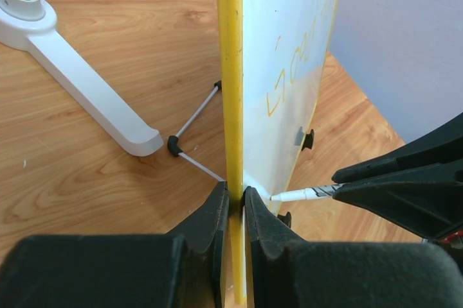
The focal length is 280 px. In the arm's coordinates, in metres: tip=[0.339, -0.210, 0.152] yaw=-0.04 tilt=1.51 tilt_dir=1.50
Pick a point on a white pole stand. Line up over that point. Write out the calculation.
White pole stand: at (173, 147)
Going straight down, the gripper lands at: (237, 191)
Gap right in the image ≈ -0.011 m
Gap up in the image ≈ 0.115 m
Image right, in the arm's axes = (cos(yaw), sin(yaw)) = (cos(-0.04), sin(-0.04)) = (0.999, -0.040)
Image up, in the arm's axes = (-sin(yaw), cos(yaw)) = (0.040, 0.999)
Move = gap right × image right + gap up × image up = -0.011 × (0.999, -0.040) + 0.115 × (0.040, 0.999) = (-0.006, 0.115) m
Goal = tip + move = (0.339, -0.210) + (-0.006, 0.115) = (0.333, -0.095) m
Distance to move = √((-0.006)² + 0.115²) = 0.115 m
Lined up already (within 0.02 m)? 0.115 ≥ 0.02, so no
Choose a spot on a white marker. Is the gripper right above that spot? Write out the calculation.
White marker: at (321, 192)
Going straight down, the gripper lands at: (237, 191)
Gap right in the image ≈ 0.087 m
Gap up in the image ≈ 0.034 m
Image right, in the arm's axes = (cos(yaw), sin(yaw)) = (cos(-0.04), sin(-0.04)) = (0.999, -0.040)
Image up, in the arm's axes = (-sin(yaw), cos(yaw)) = (0.040, 0.999)
Move = gap right × image right + gap up × image up = 0.087 × (0.999, -0.040) + 0.034 × (0.040, 0.999) = (0.088, 0.030) m
Goal = tip + move = (0.339, -0.210) + (0.088, 0.030) = (0.427, -0.180) m
Distance to move = √(0.088² + 0.030²) = 0.093 m
Lined up (within 0.02 m)? 0.093 ≥ 0.02, so no
